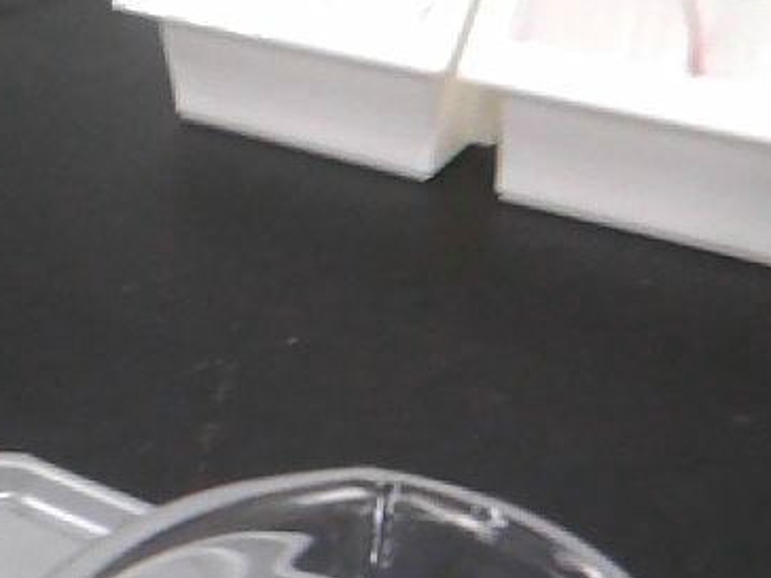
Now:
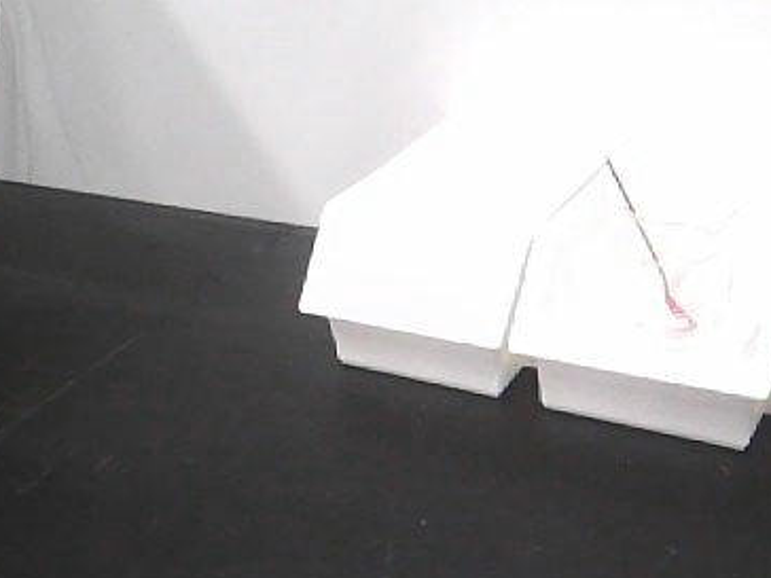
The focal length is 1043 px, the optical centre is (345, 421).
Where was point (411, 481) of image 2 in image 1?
[277, 279]
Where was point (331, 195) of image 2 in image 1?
out of view
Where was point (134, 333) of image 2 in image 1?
out of view
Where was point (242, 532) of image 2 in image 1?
out of view
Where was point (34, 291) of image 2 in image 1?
out of view
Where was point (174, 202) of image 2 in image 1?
out of view
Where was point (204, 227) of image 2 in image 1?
out of view
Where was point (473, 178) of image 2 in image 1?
out of view
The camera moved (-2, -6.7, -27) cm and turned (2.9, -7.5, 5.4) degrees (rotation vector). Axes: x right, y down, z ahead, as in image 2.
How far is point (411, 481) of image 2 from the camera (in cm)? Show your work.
Match in image 1: (277, 279)
Lens distortion: small
Without the rotation = (277, 279) rotated by (-2.9, 7.5, -5.4) degrees = (403, 333)
Disparity in y = 333 - 481 = -148 px
Pixels from centre = 333 - 421 = -88 px
Depth = (focal length * move down - pixels from centre * move ahead) / disparity = (1043 * (-6.7) - (-88) * (-27)) / (-148) = (-6988.1 - 2376) / (-148) = -9364.1 / (-148) = 63.3 cm
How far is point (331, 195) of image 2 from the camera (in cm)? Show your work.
Match in image 1: out of view, so can't triangulate
Depth by eye: about 94.9 cm
